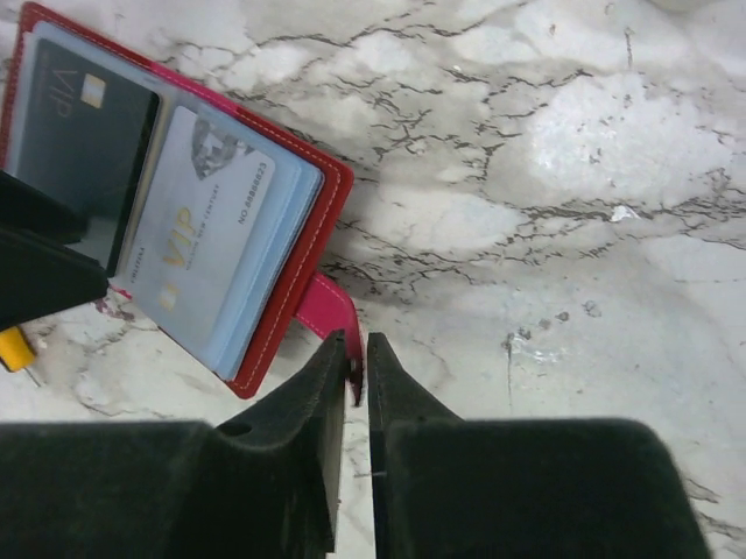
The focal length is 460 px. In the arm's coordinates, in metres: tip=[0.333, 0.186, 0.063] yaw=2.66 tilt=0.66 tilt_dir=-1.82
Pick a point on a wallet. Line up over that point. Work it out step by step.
Wallet: at (205, 210)
Spot straight below the gripper: (384, 303)
Error right in the picture ~ -0.067 m
Error up in the picture ~ 0.042 m
Picture right, in the arm's axes = (cos(yaw), sin(yaw)) = (cos(2.66), sin(2.66)) = (-0.886, 0.463)
Picture up, in the arm's axes = (-sin(yaw), cos(yaw)) = (-0.463, -0.886)
Move = error right * picture right + error up * picture up = -0.067 * (-0.886, 0.463) + 0.042 * (-0.463, -0.886) = (0.040, -0.068) m
Goal = tip + move = (0.333, 0.186) + (0.040, -0.068) = (0.373, 0.118) m
Distance to move = sqrt(0.040**2 + (-0.068)**2) = 0.079 m
Lined up before moving (within 0.02 m)? 0.079 >= 0.02, so no
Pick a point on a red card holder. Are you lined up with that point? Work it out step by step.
Red card holder: at (307, 296)
Spot straight below the gripper: (384, 303)
Error right in the picture ~ -0.025 m
Error up in the picture ~ 0.009 m
Picture right, in the arm's axes = (cos(yaw), sin(yaw)) = (cos(2.66), sin(2.66)) = (-0.886, 0.463)
Picture up, in the arm's axes = (-sin(yaw), cos(yaw)) = (-0.463, -0.886)
Move = error right * picture right + error up * picture up = -0.025 * (-0.886, 0.463) + 0.009 * (-0.463, -0.886) = (0.018, -0.020) m
Goal = tip + move = (0.333, 0.186) + (0.018, -0.020) = (0.351, 0.166) m
Distance to move = sqrt(0.018**2 + (-0.020)**2) = 0.027 m
Lined up (within 0.02 m)? 0.027 >= 0.02, so no
